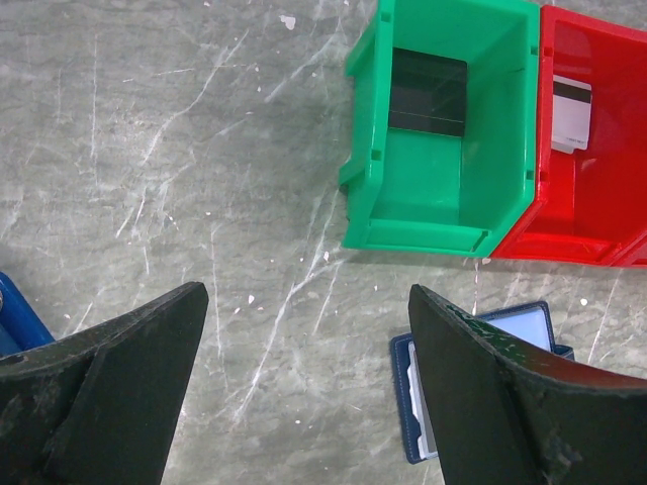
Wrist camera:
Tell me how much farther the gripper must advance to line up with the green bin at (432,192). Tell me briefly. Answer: Something like 17.2 centimetres.
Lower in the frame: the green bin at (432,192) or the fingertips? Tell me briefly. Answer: The fingertips are lower in the frame.
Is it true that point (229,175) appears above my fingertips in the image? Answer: Yes.
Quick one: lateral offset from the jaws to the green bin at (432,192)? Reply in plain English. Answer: Roughly 9.0 centimetres to the right for the green bin at (432,192).
